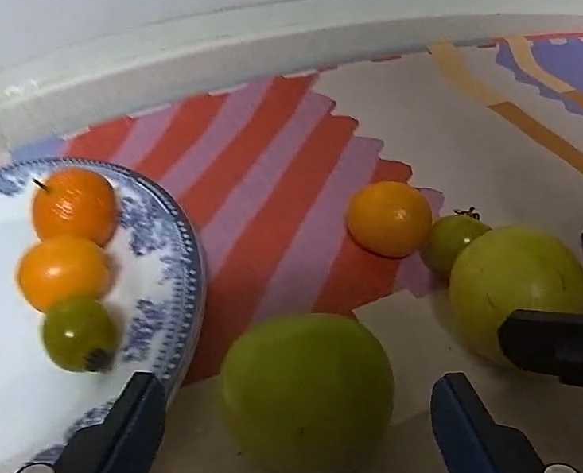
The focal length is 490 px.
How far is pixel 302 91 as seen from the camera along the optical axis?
31.6 centimetres

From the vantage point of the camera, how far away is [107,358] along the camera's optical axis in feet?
0.524

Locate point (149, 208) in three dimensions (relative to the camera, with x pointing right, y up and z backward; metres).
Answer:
(-0.066, 0.013, -0.220)

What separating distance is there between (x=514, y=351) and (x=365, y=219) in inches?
3.51

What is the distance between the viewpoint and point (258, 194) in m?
0.244

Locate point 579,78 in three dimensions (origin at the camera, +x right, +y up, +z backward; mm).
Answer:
(252, 142, -361)

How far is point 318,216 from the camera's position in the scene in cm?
23.0

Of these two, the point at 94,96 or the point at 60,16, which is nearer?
the point at 60,16

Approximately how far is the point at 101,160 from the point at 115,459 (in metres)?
0.219

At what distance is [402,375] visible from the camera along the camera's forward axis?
0.165 meters

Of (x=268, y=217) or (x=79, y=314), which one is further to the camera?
(x=268, y=217)

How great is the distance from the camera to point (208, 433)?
0.150 m

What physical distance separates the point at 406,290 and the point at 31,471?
156 millimetres

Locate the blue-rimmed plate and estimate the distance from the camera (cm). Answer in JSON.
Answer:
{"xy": [177, 271], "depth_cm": 18.9}

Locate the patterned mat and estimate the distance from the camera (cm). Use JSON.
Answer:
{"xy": [543, 129], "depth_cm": 29.4}

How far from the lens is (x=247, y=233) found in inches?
8.75

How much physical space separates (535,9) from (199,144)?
0.335 m

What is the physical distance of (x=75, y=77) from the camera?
0.885ft

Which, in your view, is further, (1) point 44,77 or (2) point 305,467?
(1) point 44,77
